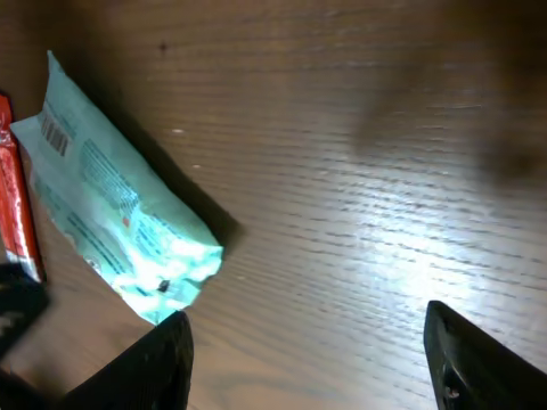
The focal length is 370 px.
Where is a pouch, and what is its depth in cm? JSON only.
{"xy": [109, 216], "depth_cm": 17.9}
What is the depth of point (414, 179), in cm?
12.4
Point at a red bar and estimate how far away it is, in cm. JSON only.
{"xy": [6, 183], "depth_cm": 24.6}
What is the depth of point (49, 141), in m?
0.183
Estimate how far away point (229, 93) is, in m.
0.146
